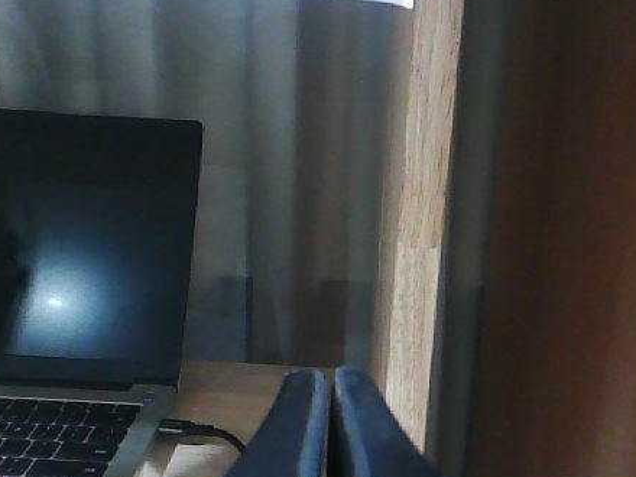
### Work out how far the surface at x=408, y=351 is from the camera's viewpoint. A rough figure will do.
around 12 inches

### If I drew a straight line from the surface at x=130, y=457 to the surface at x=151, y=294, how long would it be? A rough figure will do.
around 5 inches

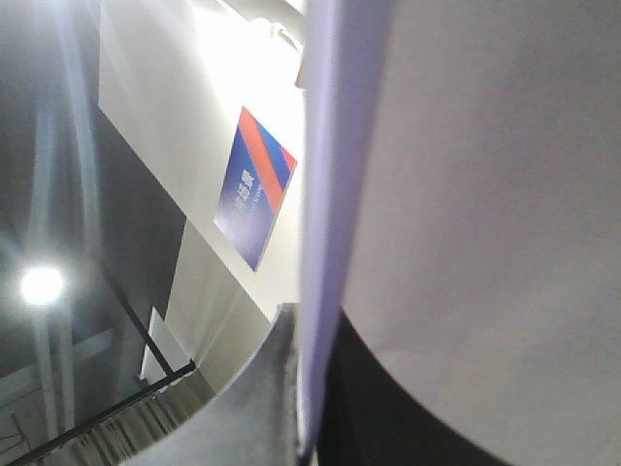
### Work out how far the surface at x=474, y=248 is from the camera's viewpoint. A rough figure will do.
around 10 inches

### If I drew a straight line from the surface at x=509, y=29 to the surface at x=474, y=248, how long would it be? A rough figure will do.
around 4 inches

